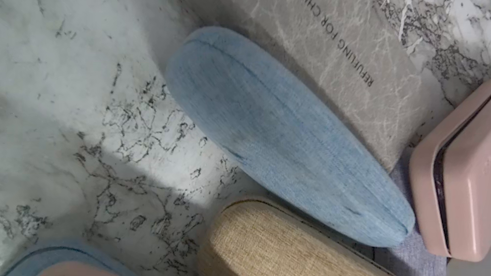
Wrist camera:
The light blue fabric case at (246, 100) — how wide is it in reality? (in cm)
5 cm

Measure how far the pink case at (471, 158) and the light blue fabric case at (246, 100) are from each other. (in cm)
13 cm

Estimate how far from the lens the light blue fabric case at (246, 100) is. (in cm)
Roughly 13 cm from the viewpoint.

Need depth of the pink case at (471, 158) from the camera. (in cm)
Estimated at 18 cm.

